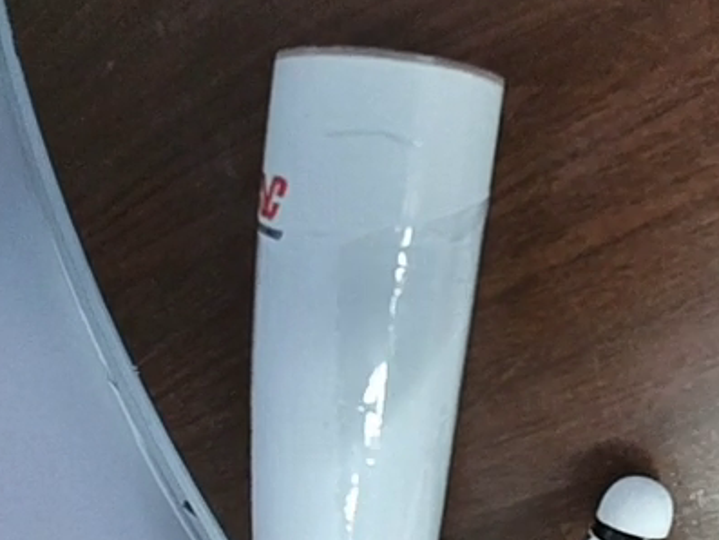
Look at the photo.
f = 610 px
Query: How far from the camera would you say pixel column 250, row 216 is (metres)? Tell me briefly.
Result: Pixel column 250, row 216 sits about 0.229 m away.
Query: What is the depth separation between pixel column 450, row 78 and pixel column 698, row 73, the farther of the two (metres)? Tell me briefly.
Result: By about 0.028 m.
Query: how much deeper in the frame is pixel column 249, row 336 than pixel column 292, row 526
Measure in metres. Tell me briefly.
Result: The gap is 0.068 m.
Query: Depth ordering question: pixel column 91, row 102 in front of pixel column 354, row 316 relative to the camera?
Result: no
